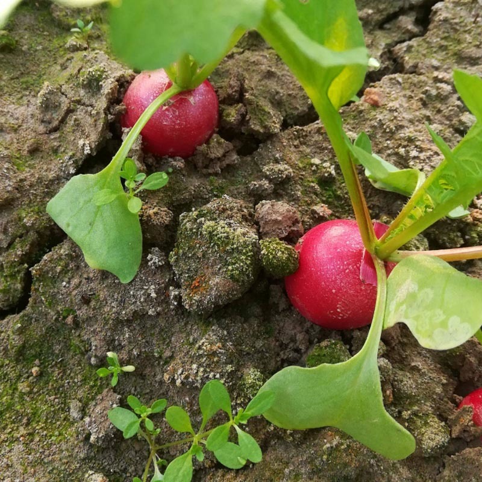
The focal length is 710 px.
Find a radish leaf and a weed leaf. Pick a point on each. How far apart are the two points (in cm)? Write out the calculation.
Radish leaf: pixel (341, 396), depth ≈ 18.0 cm
Weed leaf: pixel (214, 399), depth ≈ 17.9 cm
Gap in the image plane ≈ 3.2 cm
Depth gap = 18.0 - 17.9 = 0.1 cm
Straight-line distance = sqrt(gap in the image plane^2 + depth gap^2) = sqrt(3.2^2 + 0.1^2) = 3.2 cm
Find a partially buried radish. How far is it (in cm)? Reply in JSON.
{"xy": [334, 276], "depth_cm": 19.9}
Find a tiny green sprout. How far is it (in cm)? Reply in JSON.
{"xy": [114, 368], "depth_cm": 20.2}
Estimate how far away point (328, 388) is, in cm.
18.0
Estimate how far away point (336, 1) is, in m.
0.162
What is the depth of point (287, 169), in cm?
22.7
